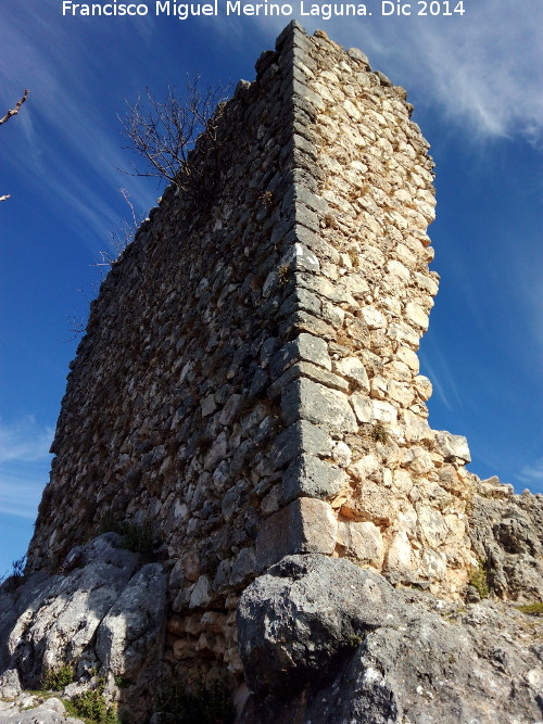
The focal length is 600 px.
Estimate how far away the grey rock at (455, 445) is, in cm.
385.0
